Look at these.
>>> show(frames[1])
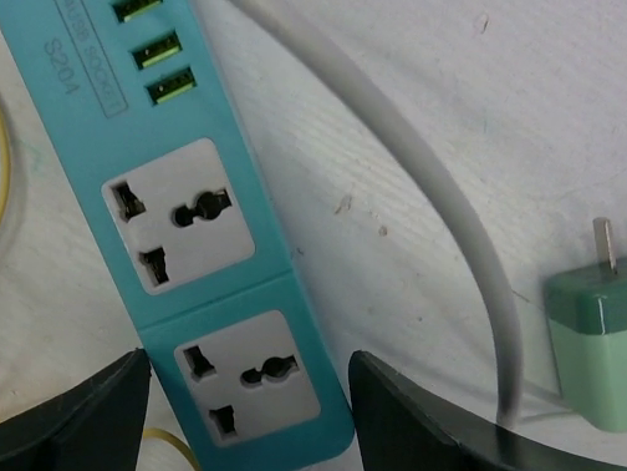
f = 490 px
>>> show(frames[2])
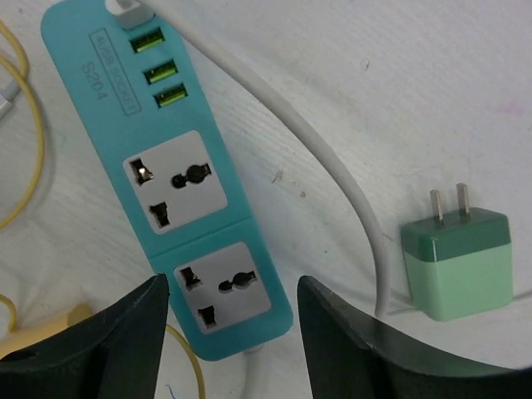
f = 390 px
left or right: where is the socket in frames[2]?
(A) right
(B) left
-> (B) left
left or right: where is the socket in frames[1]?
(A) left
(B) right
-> (A) left
